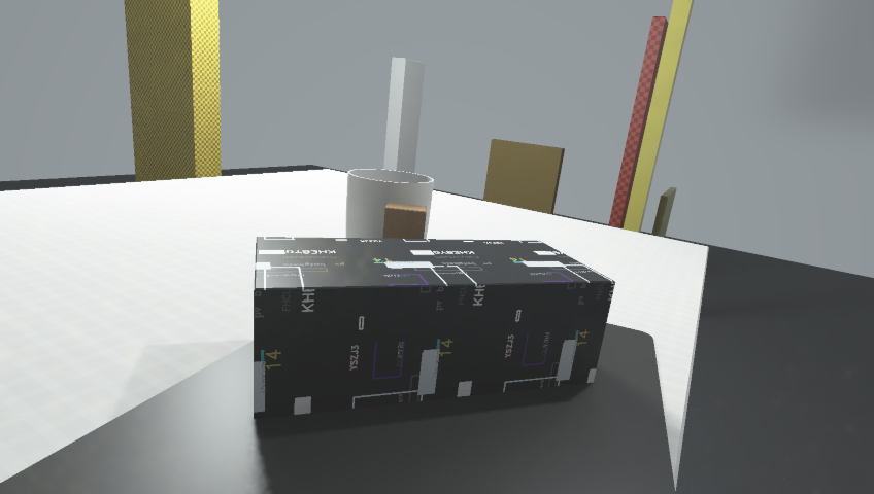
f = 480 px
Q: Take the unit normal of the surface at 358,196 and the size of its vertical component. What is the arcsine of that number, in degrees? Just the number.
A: 0
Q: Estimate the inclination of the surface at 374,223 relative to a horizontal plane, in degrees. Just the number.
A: 88
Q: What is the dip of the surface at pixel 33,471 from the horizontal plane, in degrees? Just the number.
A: 2
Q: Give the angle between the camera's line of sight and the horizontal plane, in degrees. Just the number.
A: 16
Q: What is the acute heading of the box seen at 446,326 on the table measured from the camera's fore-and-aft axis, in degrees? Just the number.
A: 69
